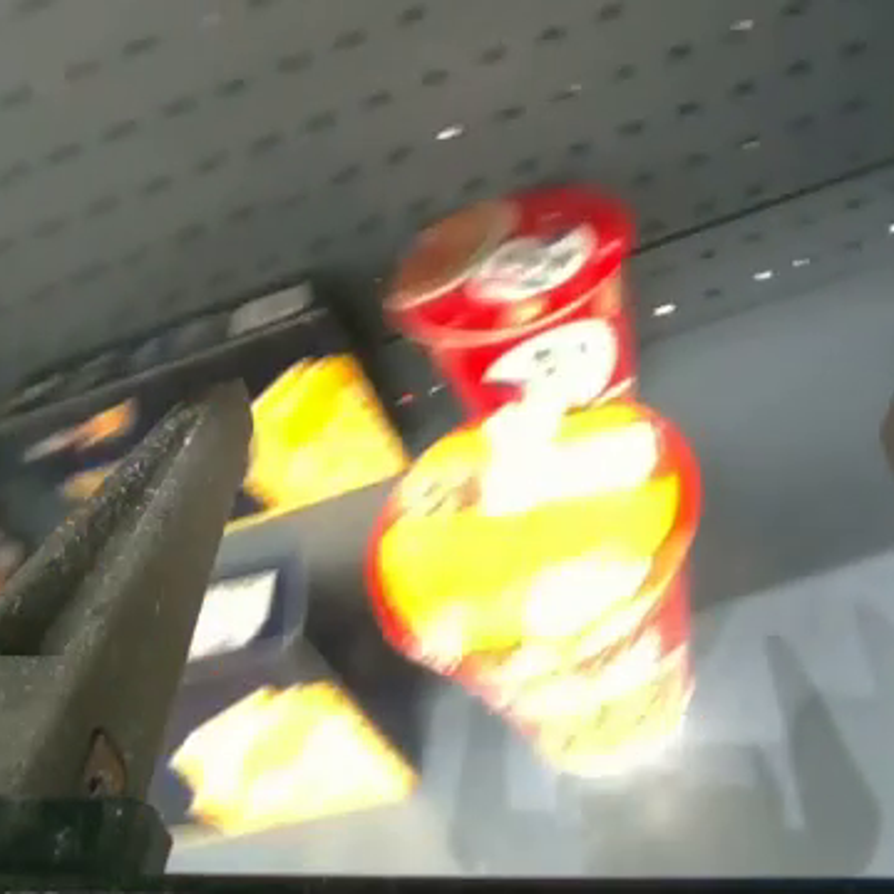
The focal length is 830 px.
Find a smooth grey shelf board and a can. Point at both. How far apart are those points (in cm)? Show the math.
Smooth grey shelf board: pixel (835, 778), depth ~ 25.8 cm
Can: pixel (505, 299), depth ~ 30.6 cm
Offset across the image ~ 19.1 cm
Depth offset = 30.6 - 25.8 = 4.8 cm
Total distance = sqrt(offset across the image**2 + depth offset**2) = sqrt(19.1**2 + 4.8**2) = 19.7 cm
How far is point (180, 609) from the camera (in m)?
0.092
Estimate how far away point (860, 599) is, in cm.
29.7
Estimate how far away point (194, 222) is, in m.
0.342
